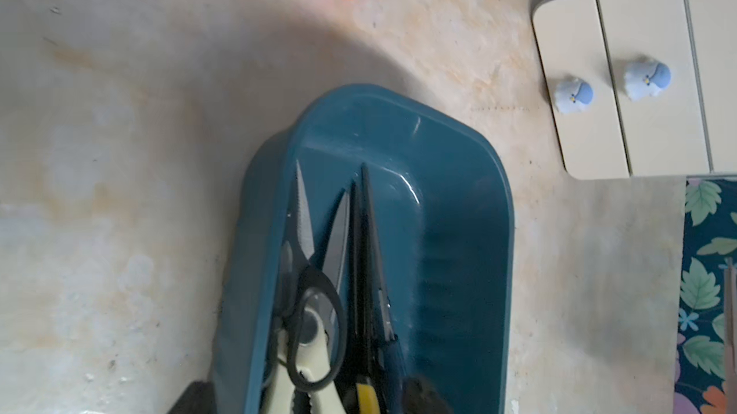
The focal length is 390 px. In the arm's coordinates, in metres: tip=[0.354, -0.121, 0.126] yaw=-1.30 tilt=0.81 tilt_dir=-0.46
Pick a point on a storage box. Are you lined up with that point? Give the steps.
Storage box: pixel (456, 220)
Where the gripper would land, going straight down: (181, 311)
Offset right in the picture ≈ 0.165 m
Offset up in the picture ≈ 0.039 m
Picture right, in the arm's axes = (cos(yaw), sin(yaw)) = (cos(-1.30), sin(-1.30)) = (0.267, -0.964)
Picture up, in the arm's axes = (-sin(yaw), cos(yaw)) = (0.964, 0.267)
Move = offset right * picture right + offset up * picture up = 0.165 * (0.267, -0.964) + 0.039 * (0.964, 0.267) = (0.082, -0.149) m
New position = tip + move = (0.354, -0.121) + (0.082, -0.149) = (0.436, -0.270) m
Length of the move = sqrt(0.082^2 + (-0.149)^2) = 0.170 m
Lined up (within 0.02 m)? 0.170 >= 0.02, so no
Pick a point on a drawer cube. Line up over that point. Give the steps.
Drawer cube: pixel (651, 130)
Where the gripper would land, going straight down: (181, 311)
Offset right in the picture ≈ 0.383 m
Offset up in the picture ≈ 0.113 m
Picture right, in the arm's axes = (cos(yaw), sin(yaw)) = (cos(-1.30), sin(-1.30)) = (0.267, -0.964)
Picture up, in the arm's axes = (-sin(yaw), cos(yaw)) = (0.964, 0.267)
Move = offset right * picture right + offset up * picture up = 0.383 * (0.267, -0.964) + 0.113 * (0.964, 0.267) = (0.211, -0.339) m
New position = tip + move = (0.354, -0.121) + (0.211, -0.339) = (0.565, -0.460) m
Length of the move = sqrt(0.211^2 + (-0.339)^2) = 0.399 m
Already lined up (within 0.02 m)? 0.399 >= 0.02, so no
